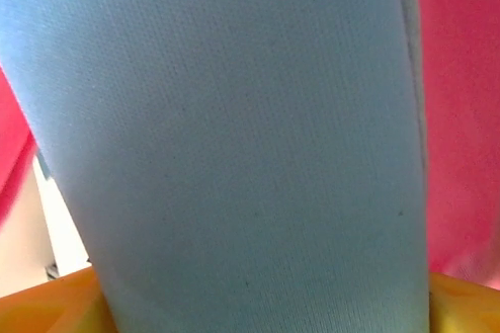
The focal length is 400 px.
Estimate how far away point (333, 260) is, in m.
0.062
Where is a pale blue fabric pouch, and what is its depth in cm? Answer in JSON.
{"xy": [250, 133], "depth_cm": 5.6}
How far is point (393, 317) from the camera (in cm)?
6.7
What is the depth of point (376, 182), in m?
0.060
